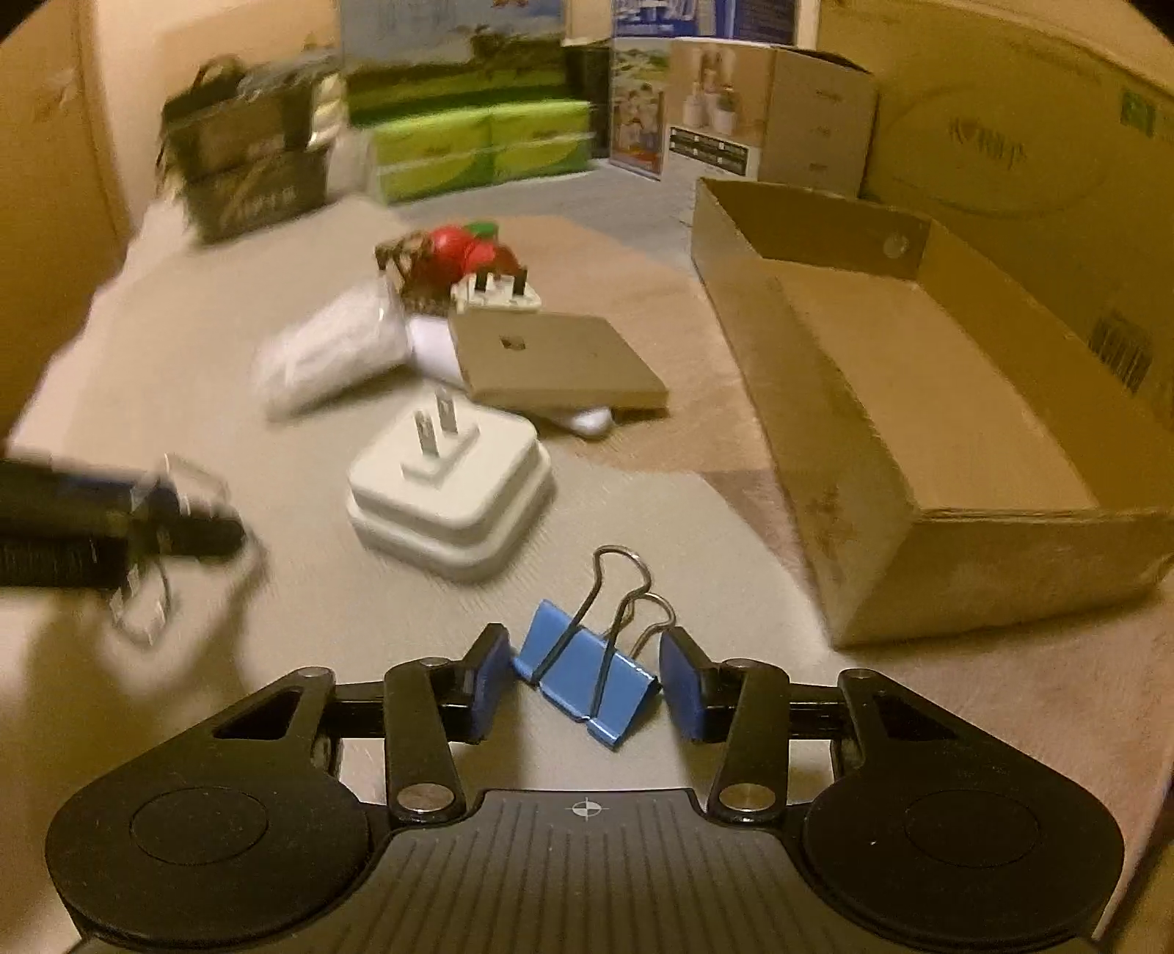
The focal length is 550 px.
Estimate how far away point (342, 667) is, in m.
0.162
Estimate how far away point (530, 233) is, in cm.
42.5
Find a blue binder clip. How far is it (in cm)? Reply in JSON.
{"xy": [601, 687], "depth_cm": 14.9}
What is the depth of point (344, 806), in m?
0.052
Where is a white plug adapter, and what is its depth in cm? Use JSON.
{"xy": [446, 492], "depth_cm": 17.7}
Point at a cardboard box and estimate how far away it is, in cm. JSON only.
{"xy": [968, 472], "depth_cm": 22.8}
